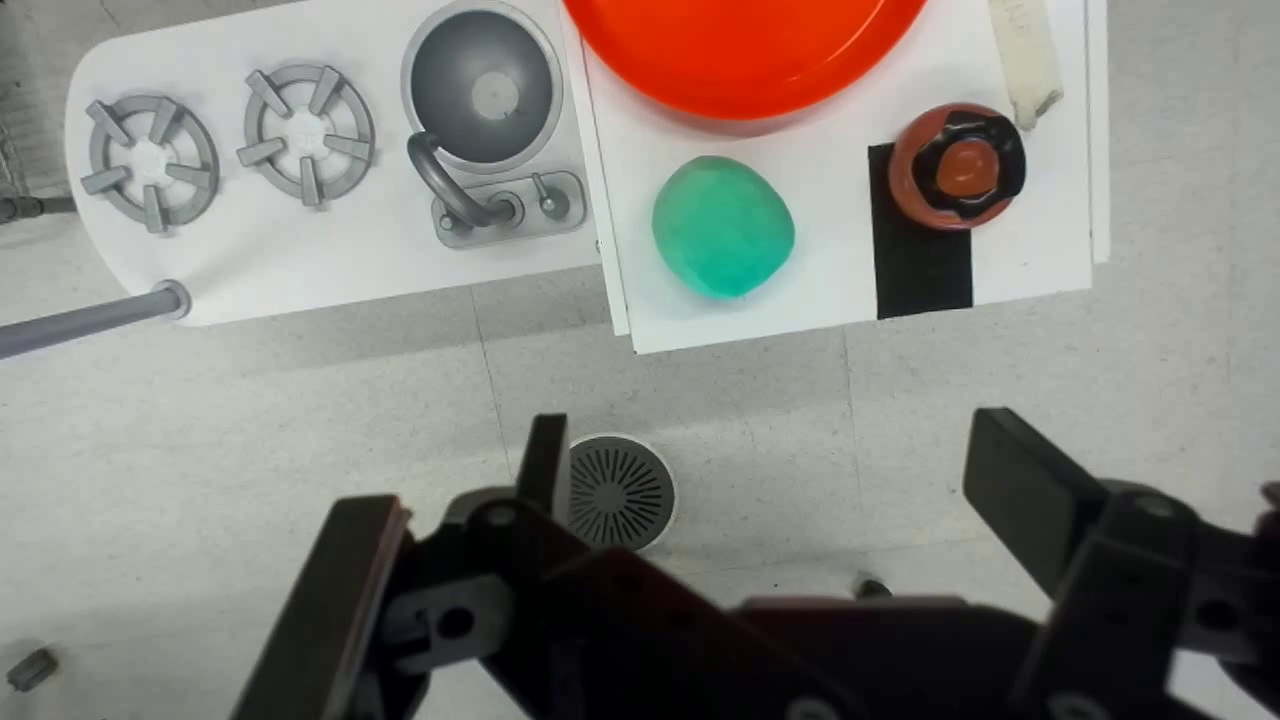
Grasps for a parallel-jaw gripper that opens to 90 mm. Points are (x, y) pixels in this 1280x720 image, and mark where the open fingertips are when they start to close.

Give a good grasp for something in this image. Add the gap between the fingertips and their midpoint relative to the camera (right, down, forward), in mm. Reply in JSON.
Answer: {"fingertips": [[943, 248], [953, 82]], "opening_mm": 78, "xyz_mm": [151, -93, 357]}

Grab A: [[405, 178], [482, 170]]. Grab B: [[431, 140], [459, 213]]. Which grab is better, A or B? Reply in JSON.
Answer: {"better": "A", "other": "too_narrow"}

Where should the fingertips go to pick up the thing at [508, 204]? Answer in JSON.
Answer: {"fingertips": [[411, 189], [480, 165]]}

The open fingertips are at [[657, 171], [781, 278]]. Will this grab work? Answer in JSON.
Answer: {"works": true}

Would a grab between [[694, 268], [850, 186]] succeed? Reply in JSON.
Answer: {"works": false, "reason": "finger_hits_object"}

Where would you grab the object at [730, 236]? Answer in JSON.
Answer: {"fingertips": [[644, 264], [799, 185]]}

